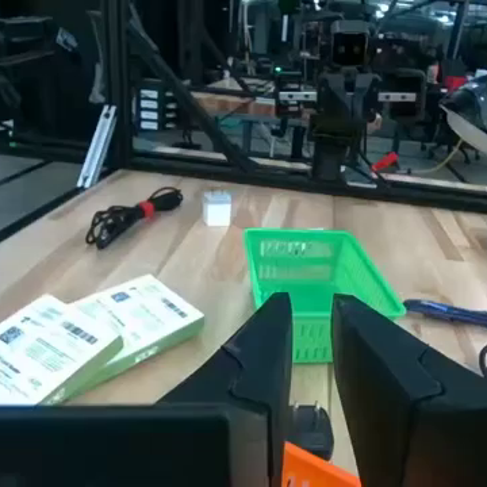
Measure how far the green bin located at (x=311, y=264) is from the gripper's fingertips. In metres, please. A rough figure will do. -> around 0.35 metres
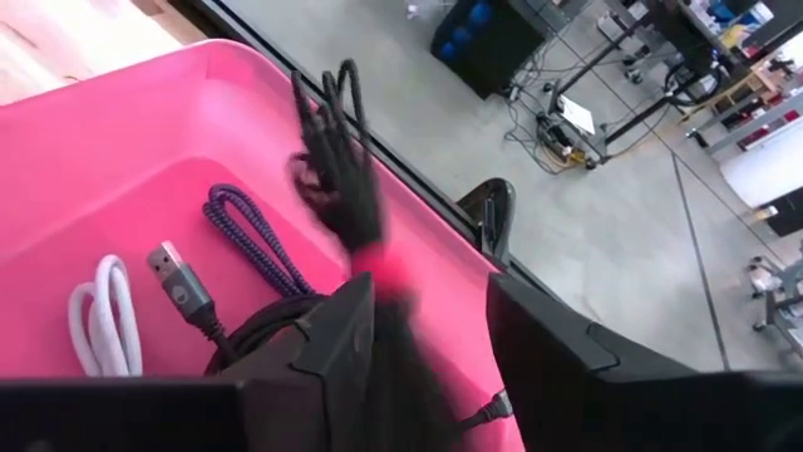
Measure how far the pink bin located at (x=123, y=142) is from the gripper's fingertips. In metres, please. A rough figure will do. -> around 0.14 metres
